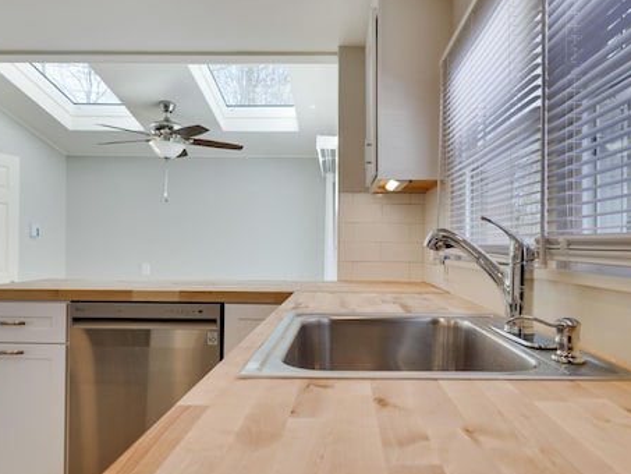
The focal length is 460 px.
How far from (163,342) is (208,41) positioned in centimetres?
171

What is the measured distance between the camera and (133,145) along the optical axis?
5.30m

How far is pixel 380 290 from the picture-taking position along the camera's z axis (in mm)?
2032

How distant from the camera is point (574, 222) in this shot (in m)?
0.97

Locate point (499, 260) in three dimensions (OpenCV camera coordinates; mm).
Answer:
(578, 73, 1404)

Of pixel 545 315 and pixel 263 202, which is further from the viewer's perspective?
pixel 263 202

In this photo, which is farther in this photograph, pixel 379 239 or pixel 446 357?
pixel 379 239

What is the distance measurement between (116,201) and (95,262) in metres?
0.76

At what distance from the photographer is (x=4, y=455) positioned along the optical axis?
6.31 feet

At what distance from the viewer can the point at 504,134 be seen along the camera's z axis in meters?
1.35

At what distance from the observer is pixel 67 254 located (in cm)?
548

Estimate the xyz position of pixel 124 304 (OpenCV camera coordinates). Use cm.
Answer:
(-80, 29, 196)

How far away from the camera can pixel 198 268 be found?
5533mm

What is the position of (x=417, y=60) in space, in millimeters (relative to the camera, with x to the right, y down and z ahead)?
(459, -789, 2043)

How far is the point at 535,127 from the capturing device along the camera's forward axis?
1.16 metres

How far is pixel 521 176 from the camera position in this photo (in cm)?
122

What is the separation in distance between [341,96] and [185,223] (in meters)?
3.42

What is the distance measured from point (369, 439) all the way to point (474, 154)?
1358mm

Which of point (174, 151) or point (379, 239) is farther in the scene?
point (174, 151)

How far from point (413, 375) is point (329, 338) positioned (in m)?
0.58

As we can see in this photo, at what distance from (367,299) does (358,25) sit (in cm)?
151

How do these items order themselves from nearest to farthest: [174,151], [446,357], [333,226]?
[446,357] < [174,151] < [333,226]

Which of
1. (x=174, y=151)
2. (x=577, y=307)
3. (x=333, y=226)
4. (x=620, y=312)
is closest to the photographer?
(x=620, y=312)
